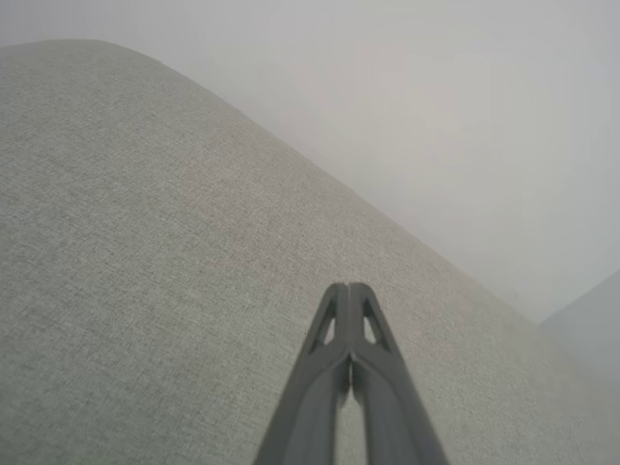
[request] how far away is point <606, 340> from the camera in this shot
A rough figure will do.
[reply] 0.77 m
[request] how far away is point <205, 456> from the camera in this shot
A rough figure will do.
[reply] 0.17 m
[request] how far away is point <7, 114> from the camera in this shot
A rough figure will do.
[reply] 0.27 m
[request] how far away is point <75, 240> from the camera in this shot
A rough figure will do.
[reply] 0.22 m
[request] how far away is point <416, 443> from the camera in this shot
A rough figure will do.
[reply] 0.06 m
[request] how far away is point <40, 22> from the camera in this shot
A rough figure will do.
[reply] 0.67 m
